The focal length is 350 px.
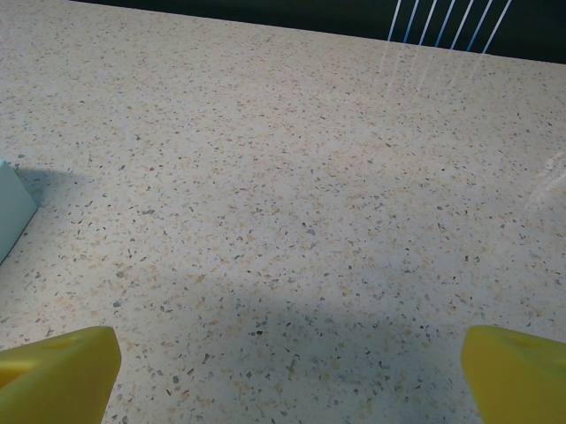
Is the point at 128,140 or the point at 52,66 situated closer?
the point at 128,140

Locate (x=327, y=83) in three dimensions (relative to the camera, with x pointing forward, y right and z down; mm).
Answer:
(322, 40, -123)

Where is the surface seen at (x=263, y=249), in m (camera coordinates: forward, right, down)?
(0.203, -0.012, 0.020)

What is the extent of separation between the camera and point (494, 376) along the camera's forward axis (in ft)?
0.264

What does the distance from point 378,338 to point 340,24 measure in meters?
0.372

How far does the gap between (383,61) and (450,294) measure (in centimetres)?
26.1

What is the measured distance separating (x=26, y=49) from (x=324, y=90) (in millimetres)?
288

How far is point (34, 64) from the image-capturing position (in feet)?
1.026

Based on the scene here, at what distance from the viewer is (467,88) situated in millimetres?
331

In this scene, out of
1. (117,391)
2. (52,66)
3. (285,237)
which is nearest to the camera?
(117,391)

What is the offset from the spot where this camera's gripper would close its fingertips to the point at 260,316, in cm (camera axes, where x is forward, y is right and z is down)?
(8.5, -1.4, 1.7)

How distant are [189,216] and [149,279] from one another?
0.151ft

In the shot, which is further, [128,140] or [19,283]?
[128,140]

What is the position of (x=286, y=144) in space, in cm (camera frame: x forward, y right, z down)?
(26.4, 0.2, -5.4)

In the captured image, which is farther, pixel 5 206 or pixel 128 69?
pixel 128 69

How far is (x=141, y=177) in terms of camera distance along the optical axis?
0.233 metres

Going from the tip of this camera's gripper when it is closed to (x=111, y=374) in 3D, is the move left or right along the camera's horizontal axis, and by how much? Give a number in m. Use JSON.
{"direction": "left", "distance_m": 0.048}

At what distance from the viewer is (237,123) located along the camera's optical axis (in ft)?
0.907

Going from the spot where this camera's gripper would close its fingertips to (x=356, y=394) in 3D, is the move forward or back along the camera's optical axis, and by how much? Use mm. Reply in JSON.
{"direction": "forward", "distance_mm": 64}

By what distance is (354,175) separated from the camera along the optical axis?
0.811 feet

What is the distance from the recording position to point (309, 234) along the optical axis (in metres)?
0.212

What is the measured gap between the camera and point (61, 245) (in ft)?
0.645

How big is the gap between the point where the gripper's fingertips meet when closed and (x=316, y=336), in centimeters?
8.6

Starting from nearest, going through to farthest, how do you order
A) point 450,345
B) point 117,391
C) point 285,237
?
point 117,391
point 450,345
point 285,237

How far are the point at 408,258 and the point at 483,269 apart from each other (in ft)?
0.147

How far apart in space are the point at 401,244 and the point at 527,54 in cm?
34.9

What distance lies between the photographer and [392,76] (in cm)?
33.7
